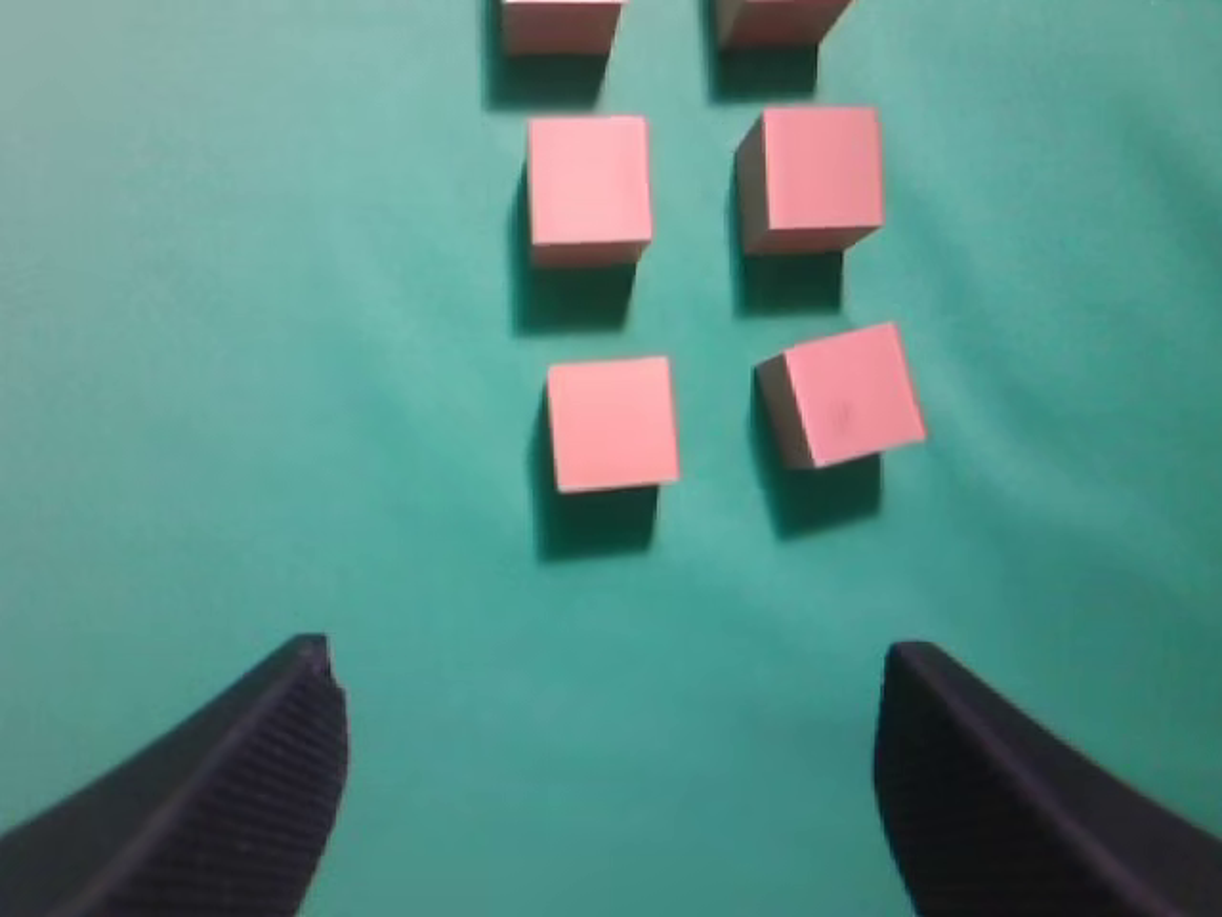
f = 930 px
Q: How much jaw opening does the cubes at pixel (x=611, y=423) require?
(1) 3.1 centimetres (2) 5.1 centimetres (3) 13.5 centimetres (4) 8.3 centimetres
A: 1
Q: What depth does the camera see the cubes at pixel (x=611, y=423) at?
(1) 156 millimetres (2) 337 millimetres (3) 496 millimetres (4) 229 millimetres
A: 4
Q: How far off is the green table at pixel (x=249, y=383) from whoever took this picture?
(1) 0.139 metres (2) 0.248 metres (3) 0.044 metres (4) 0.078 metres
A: 2
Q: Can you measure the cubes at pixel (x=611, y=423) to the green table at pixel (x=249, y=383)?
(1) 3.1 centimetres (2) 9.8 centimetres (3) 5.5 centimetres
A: 2
